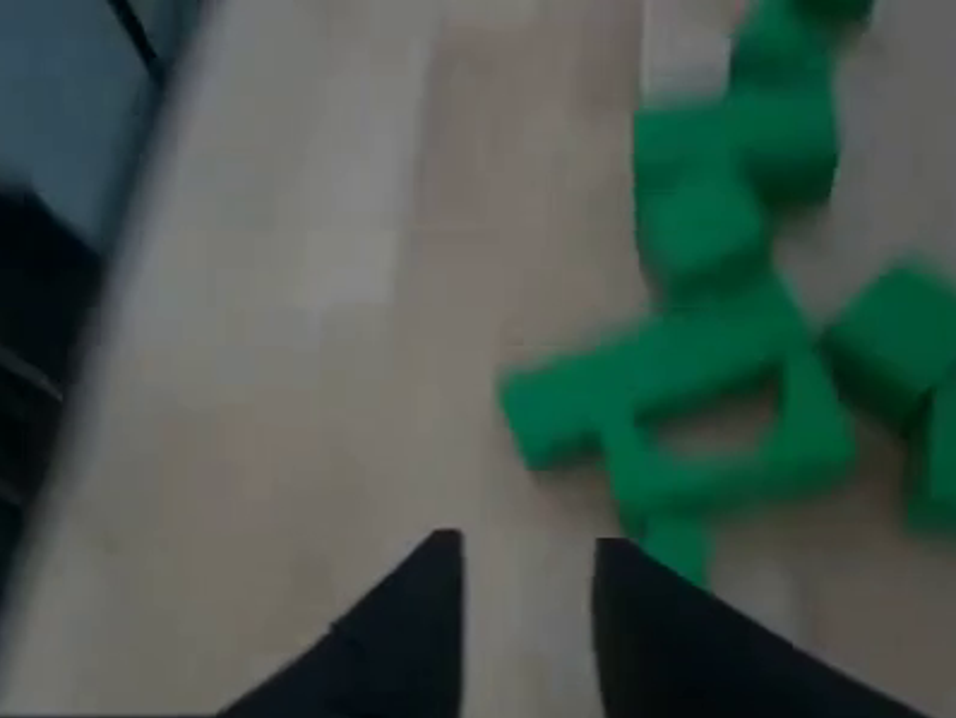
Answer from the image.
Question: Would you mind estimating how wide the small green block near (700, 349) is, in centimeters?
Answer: 2.9 cm

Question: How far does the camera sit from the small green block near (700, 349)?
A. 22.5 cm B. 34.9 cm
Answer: A

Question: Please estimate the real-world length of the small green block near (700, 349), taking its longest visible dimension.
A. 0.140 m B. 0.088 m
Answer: B

